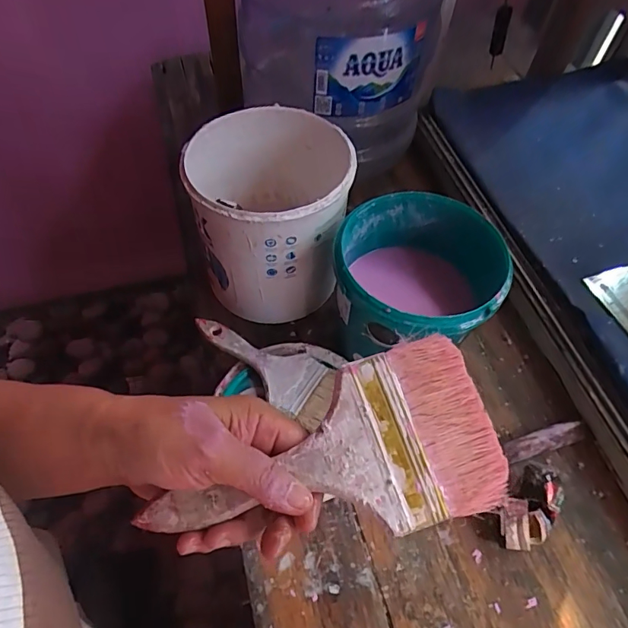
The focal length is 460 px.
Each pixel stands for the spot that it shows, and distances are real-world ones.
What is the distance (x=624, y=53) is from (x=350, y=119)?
0.53 m

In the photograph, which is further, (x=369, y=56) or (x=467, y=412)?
(x=369, y=56)

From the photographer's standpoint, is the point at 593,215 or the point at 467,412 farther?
the point at 593,215

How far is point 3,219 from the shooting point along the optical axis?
1293 millimetres

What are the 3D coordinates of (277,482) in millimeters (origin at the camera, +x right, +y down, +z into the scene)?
(-19, 86, 230)

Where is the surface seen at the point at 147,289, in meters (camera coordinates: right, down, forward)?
(-0.503, -0.073, 1.356)

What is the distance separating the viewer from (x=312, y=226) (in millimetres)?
461

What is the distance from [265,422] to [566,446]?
0.40m

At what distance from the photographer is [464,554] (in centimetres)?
44.4

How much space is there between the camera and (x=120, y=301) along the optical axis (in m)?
1.37

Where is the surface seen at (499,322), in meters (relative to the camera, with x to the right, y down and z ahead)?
(0.233, 0.012, 0.597)

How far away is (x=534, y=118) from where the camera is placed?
2.629 ft

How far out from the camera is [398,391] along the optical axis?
0.859 feet

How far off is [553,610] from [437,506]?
28.7 cm

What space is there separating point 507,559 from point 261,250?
386mm

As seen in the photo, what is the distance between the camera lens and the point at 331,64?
55.7 centimetres

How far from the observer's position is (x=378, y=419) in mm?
258

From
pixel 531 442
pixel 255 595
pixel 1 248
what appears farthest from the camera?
pixel 1 248

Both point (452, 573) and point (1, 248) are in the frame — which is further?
point (1, 248)

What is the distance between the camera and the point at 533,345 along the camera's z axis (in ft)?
1.85

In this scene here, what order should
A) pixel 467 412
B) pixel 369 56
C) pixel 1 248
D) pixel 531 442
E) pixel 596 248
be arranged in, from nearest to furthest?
pixel 467 412
pixel 531 442
pixel 369 56
pixel 596 248
pixel 1 248

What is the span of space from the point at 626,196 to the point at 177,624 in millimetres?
1159

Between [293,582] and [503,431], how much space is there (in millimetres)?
277
